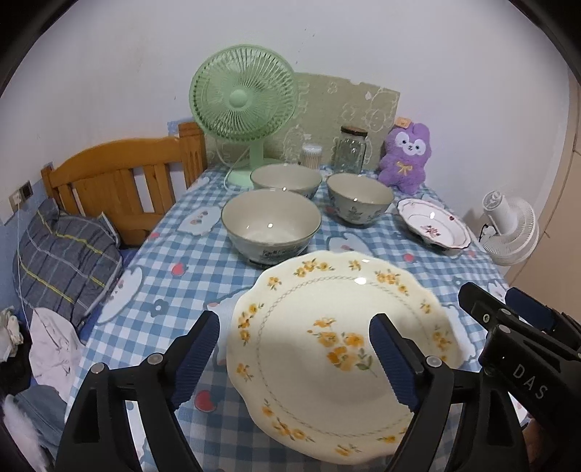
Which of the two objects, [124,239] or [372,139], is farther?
[124,239]

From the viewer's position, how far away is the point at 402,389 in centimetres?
6.8

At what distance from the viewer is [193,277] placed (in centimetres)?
28.0

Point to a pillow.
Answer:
(65, 261)

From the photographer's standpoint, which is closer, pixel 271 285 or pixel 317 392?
pixel 317 392

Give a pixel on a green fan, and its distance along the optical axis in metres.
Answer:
(243, 101), 0.328 metres

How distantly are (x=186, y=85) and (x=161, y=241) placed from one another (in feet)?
1.598

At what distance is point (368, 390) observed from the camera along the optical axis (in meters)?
0.171

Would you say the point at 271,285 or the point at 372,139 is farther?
the point at 372,139

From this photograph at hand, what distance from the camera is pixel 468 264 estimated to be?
33.9 centimetres

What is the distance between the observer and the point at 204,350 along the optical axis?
0.089 meters

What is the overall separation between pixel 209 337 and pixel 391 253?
0.325 metres

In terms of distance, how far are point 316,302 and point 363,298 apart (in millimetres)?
53

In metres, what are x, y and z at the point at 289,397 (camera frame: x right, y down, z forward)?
(-0.002, 0.117, 0.155)

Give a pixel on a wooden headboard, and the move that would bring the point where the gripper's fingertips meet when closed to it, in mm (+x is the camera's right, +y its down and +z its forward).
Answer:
(120, 185), offset (-641, -288, 485)

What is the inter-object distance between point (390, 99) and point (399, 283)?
0.566 m

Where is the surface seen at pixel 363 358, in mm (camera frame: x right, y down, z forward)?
(66, 98, 186)

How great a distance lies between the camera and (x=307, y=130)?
1.858ft

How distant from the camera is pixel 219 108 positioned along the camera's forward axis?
0.339 metres

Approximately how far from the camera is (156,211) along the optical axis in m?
0.705

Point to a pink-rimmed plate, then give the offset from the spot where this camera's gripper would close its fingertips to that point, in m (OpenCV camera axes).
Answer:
[431, 227], offset (0.302, -0.092, 0.285)
